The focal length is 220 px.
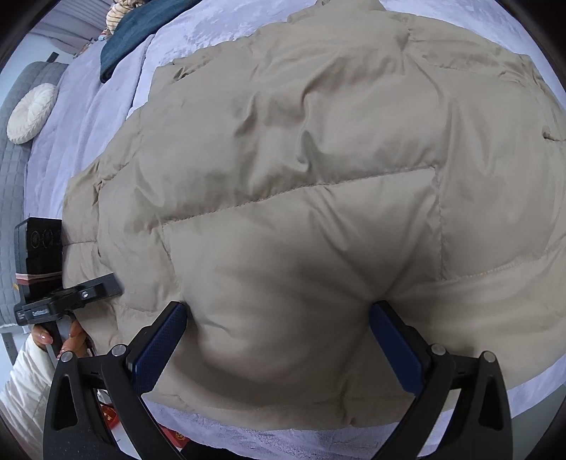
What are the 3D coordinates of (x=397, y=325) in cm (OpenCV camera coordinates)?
(5.1, 3.5, 7.7)

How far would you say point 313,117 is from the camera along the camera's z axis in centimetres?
8.3

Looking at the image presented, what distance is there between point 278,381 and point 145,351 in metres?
0.07

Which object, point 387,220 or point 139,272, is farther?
point 139,272

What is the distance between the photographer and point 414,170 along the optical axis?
0.08 meters

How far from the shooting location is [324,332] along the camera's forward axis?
0.319 ft

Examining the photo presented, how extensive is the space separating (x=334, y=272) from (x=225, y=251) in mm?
49

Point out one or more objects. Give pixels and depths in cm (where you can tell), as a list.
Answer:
- bed [88,117]
- dark blue garment [131,39]
- beige puffer jacket [318,177]: 8.8 cm
- round white cushion [32,113]

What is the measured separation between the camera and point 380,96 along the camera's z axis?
0.07 metres

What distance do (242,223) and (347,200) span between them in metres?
0.05

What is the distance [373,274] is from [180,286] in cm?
10.2

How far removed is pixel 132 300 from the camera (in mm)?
133

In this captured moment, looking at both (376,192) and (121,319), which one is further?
(121,319)

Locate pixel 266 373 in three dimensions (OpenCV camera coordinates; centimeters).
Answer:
(-0.5, 7.0, 10.1)

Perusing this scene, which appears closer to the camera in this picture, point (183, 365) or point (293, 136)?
point (293, 136)

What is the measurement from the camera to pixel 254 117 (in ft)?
0.29

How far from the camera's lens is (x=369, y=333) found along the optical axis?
0.10m

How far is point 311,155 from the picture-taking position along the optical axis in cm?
8.5
